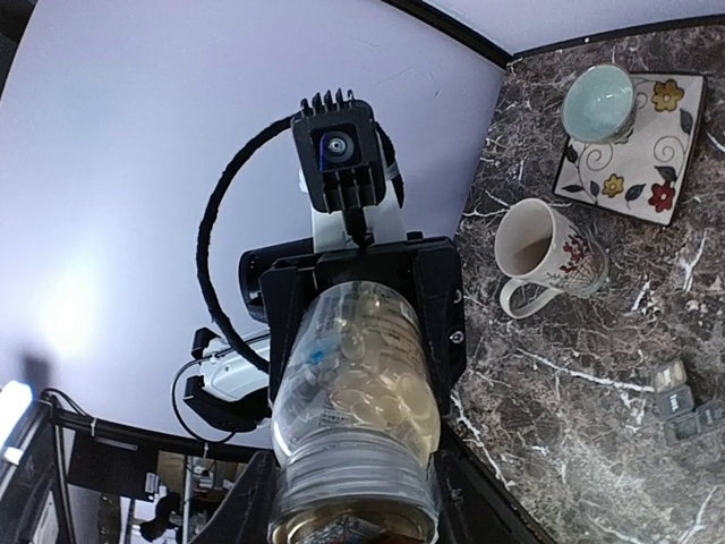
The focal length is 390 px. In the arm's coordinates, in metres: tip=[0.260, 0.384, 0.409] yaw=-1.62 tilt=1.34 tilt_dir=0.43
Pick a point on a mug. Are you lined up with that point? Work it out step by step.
Mug: pixel (549, 263)
Going straight down, the gripper lands at: (715, 427)
Error right in the image: about -0.080 m
Error up in the image: about 0.206 m
Image right, in the arm's axes = (cos(yaw), sin(yaw)) = (cos(-1.62), sin(-1.62)) = (-0.049, -0.999)
Image up, in the arm's axes = (-sin(yaw), cos(yaw)) = (0.999, -0.049)
Move = error right * image right + error up * image up = -0.080 * (-0.049, -0.999) + 0.206 * (0.999, -0.049) = (0.210, 0.070) m
New position = tip + move = (0.260, 0.384) + (0.210, 0.070) = (0.470, 0.454) m
Length of the move = sqrt(0.210^2 + 0.070^2) = 0.221 m
Lined up (within 0.02 m)? 0.221 >= 0.02, so no
